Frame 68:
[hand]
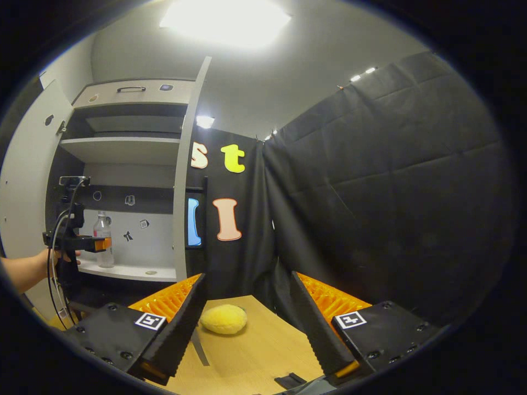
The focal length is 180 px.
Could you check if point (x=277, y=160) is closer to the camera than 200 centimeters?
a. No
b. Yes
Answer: b
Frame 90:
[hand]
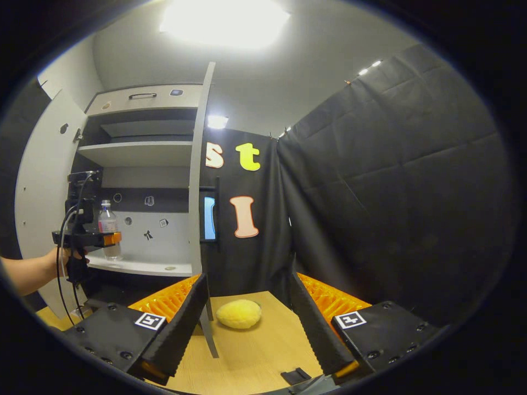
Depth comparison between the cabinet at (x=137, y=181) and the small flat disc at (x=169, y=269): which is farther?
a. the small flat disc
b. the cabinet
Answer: b
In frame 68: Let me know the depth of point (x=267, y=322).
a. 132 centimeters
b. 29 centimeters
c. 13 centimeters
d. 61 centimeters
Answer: d
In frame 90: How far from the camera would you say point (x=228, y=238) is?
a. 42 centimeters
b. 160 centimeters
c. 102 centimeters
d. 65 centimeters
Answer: c
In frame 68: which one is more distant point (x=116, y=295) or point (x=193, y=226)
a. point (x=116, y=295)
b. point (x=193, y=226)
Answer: b
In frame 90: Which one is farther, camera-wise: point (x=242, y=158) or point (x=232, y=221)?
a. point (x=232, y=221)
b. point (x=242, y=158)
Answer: b
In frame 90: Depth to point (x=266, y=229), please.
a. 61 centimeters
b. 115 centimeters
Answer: b
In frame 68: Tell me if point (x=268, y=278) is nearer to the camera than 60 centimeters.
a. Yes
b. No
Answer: b
